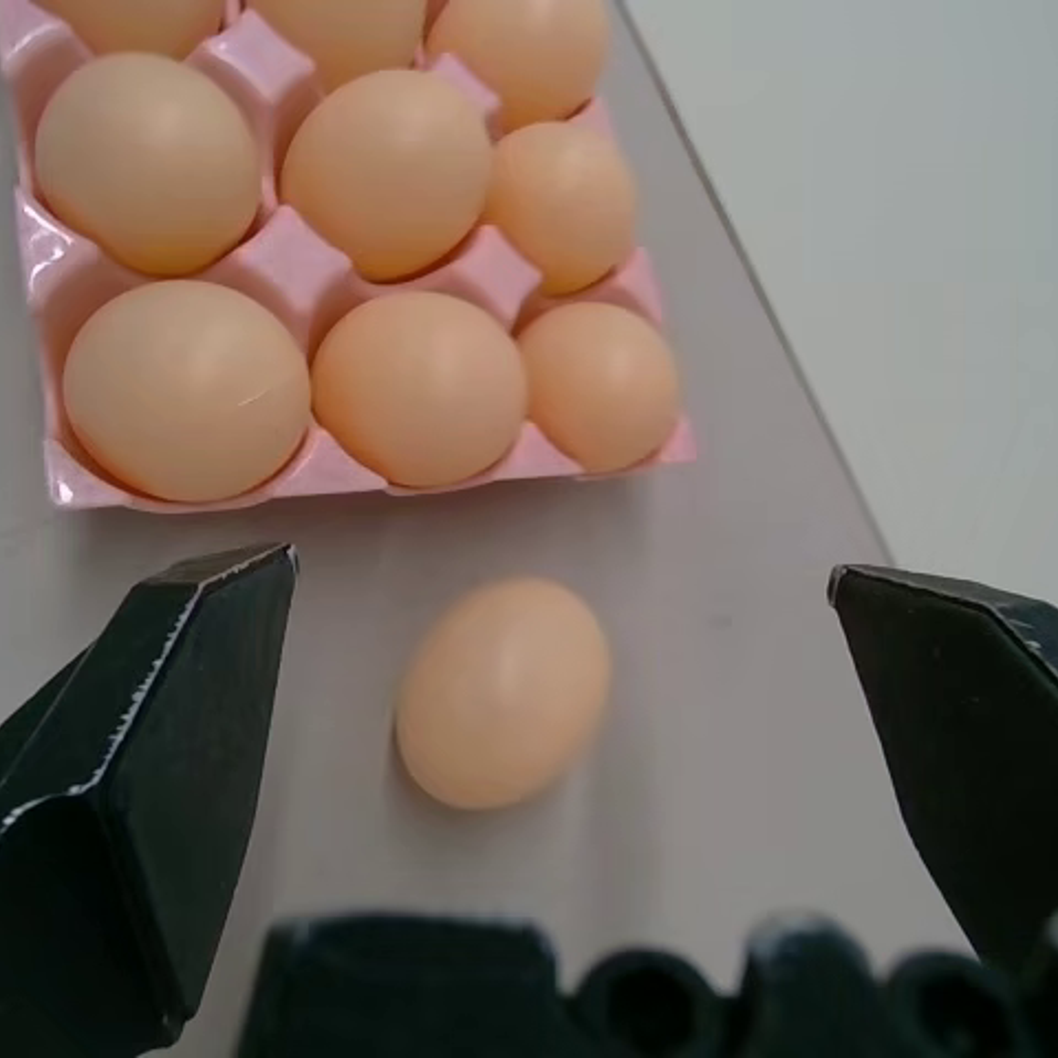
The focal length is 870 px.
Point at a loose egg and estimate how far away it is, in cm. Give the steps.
Location: (505, 691)
Opposite edges: (428, 635), (578, 755)
Size in pixels = √((578 − 428)² + (755 − 635)²) = 192 px
Physical size ≈ 3.7 cm
Depth = focal length × physical size ÷ size in pixels = 870 × 3.7 ÷ 192 = 16.8 cm
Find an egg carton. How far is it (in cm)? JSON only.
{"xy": [344, 472], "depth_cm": 16.3}
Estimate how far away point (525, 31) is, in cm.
20.5
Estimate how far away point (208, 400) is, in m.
0.147
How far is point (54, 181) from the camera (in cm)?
15.1
